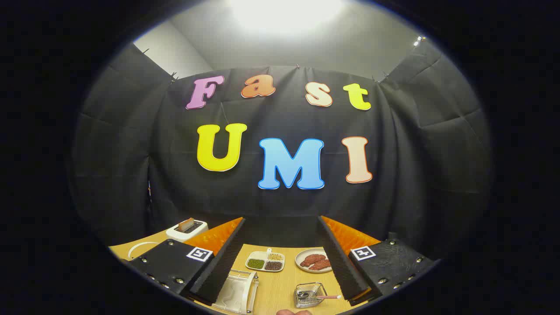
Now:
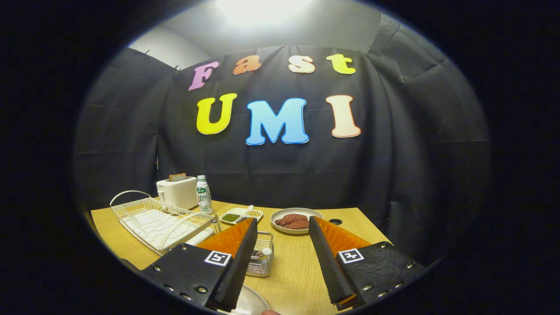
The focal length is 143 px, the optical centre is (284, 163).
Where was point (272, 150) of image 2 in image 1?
[286, 195]
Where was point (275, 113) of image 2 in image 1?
[291, 156]
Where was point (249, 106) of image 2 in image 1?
[262, 143]
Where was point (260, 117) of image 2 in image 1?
[274, 158]
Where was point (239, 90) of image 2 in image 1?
[249, 120]
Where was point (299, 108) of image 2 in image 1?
[316, 152]
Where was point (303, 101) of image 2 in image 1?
[321, 143]
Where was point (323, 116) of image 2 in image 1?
[338, 159]
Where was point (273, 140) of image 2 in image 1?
[288, 185]
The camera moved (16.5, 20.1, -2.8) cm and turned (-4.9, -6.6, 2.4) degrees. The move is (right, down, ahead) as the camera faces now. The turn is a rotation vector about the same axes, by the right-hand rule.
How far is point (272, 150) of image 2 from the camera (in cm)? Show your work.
Match in image 1: (286, 195)
Lens distortion: small
Corrected for the turn = (286, 195) rotated by (4.9, 6.6, -2.4) degrees = (304, 182)
Shift in x = 304 - 272 = 32 px
Pixels from centre = 304 - 284 = 20 px
Depth = (focal length * move right - pixels from centre * move ahead) / shift = (143 * 16.5 - 20 * (-2.8)) / 32 = (2359.5 - (-56)) / 32 = 2415.5 / 32 = 75.5 cm
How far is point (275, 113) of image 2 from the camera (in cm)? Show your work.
Match in image 1: (291, 156)
Lens distortion: too large to triangulate
Depth by eye: about 75.5 cm
